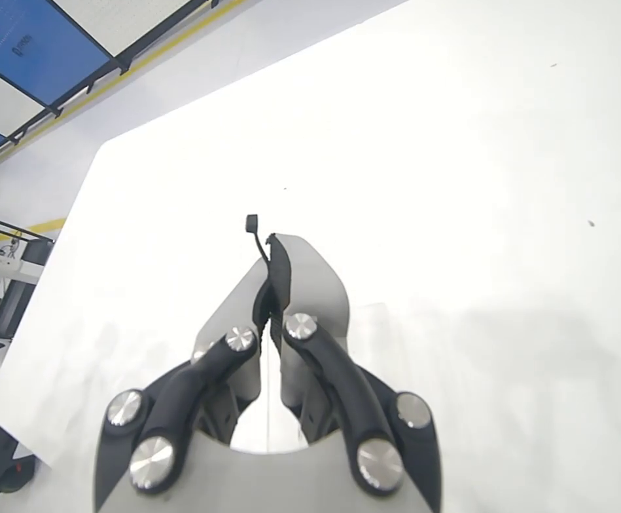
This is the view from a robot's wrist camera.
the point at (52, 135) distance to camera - 2.54 m
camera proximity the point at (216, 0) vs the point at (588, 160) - The point at (588, 160)
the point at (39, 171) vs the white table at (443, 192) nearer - The white table at (443, 192)
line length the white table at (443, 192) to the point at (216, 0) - 2.55 m
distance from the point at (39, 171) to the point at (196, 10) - 1.90 m
